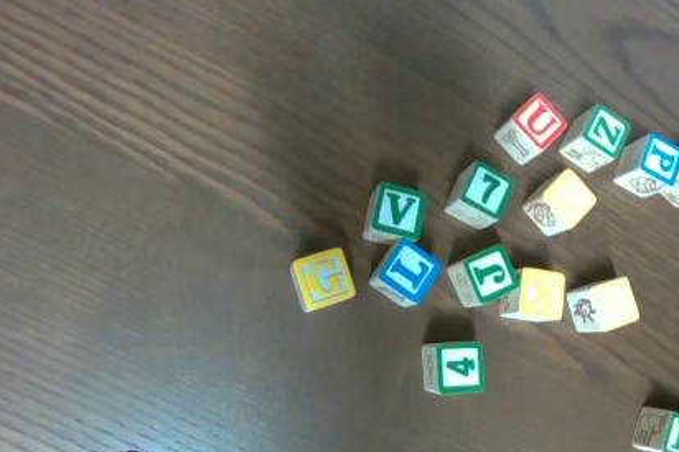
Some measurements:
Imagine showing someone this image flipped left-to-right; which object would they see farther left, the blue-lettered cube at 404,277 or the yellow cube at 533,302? the yellow cube
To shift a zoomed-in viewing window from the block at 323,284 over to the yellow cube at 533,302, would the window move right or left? right
